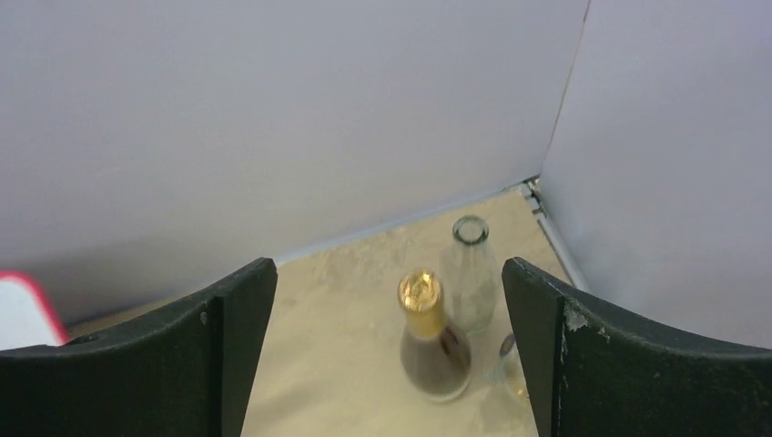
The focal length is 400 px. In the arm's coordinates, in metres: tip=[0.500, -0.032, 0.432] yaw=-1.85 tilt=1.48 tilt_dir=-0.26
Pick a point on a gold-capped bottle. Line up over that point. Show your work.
Gold-capped bottle: at (433, 344)
Where the gripper would land: (445, 416)
Error right in the picture: about 0.004 m
Error up in the picture: about 0.022 m
Picture right, in the arm's axes = (cos(yaw), sin(yaw)) = (cos(-1.85), sin(-1.85)) = (-0.276, -0.961)
Picture up, in the arm's axes = (-sin(yaw), cos(yaw)) = (0.961, -0.276)
Move = error right * picture right + error up * picture up = 0.004 * (-0.276, -0.961) + 0.022 * (0.961, -0.276) = (0.020, -0.010) m
Goal = tip + move = (0.500, -0.032) + (0.020, -0.010) = (0.520, -0.042) m
Distance to move = sqrt(0.020^2 + (-0.010)^2) = 0.022 m
Lined up to begin with (within 0.02 m)? 0.022 >= 0.02, so no
